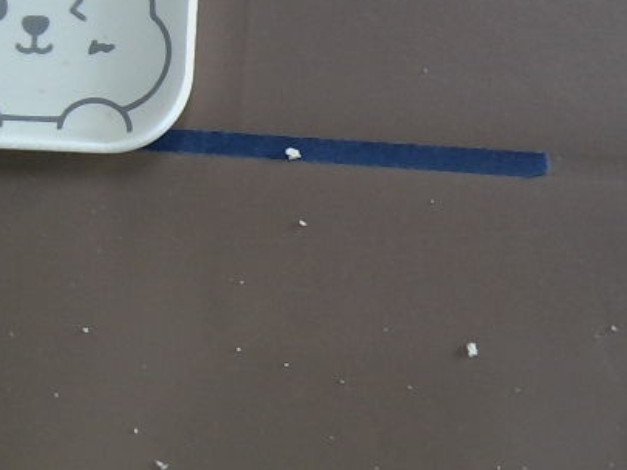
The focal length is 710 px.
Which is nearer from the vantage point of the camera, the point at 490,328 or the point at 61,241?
the point at 490,328

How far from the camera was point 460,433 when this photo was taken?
0.899ft

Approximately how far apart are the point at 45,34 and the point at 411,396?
8.35 inches

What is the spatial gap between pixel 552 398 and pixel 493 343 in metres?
0.031

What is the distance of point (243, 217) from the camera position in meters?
0.294

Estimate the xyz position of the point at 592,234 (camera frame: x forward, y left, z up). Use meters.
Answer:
(0.271, -0.108, 0.000)

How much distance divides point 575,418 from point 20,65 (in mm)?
267

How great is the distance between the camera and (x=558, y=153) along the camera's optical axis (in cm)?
27.5

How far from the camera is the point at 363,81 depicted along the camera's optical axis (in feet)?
0.949

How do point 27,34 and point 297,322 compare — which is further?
point 27,34

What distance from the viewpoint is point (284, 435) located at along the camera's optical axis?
11.24 inches

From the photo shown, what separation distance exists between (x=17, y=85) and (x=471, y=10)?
0.189m

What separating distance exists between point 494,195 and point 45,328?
0.634 ft

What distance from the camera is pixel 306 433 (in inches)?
11.19

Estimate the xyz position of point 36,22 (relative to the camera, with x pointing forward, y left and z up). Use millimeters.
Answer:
(311, 115, 88)

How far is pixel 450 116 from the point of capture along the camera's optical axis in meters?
0.283

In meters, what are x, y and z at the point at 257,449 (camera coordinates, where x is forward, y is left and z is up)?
(0.287, 0.023, -0.087)

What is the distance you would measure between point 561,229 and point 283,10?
141mm

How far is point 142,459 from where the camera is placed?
0.295 meters

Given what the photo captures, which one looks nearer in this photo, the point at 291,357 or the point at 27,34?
the point at 291,357

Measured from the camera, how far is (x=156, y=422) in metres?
0.295
